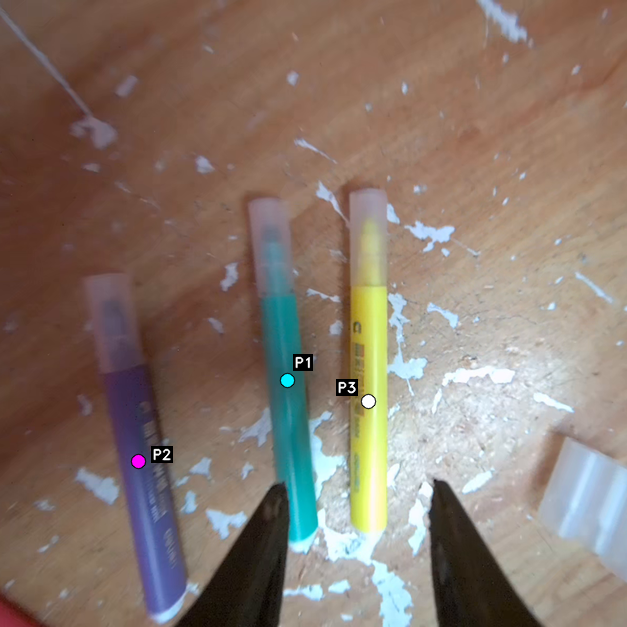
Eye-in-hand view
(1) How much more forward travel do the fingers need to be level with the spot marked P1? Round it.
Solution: ~0.05 m
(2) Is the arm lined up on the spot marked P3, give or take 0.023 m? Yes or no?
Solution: yes
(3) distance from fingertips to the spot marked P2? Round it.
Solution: ~0.10 m
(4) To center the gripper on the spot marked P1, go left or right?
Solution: left
